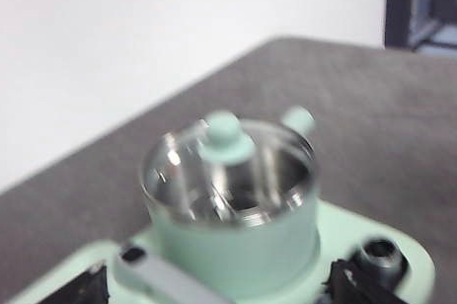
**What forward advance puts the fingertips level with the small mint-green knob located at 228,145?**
10.0 inches

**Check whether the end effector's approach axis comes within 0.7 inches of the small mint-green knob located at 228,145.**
no

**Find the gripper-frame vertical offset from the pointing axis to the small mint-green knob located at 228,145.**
down: 1.7 inches

